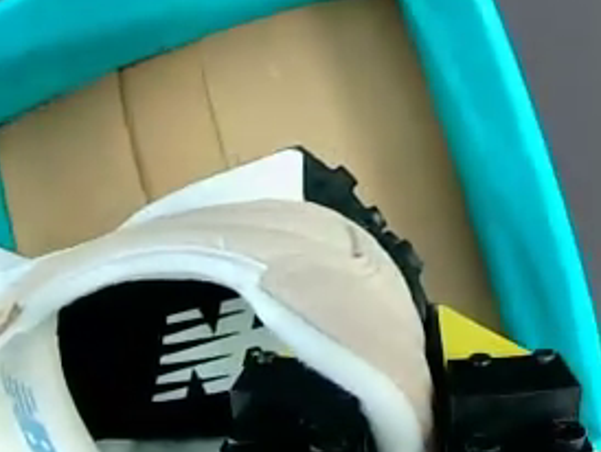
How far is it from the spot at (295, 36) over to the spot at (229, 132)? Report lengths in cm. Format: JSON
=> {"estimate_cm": 8.0}
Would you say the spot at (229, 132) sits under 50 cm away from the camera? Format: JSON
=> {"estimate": true}
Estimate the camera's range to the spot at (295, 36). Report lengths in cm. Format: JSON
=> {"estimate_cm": 29.8}
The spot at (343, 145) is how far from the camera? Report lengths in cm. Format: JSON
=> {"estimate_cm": 30.2}
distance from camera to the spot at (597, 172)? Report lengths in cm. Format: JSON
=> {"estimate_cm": 28.7}
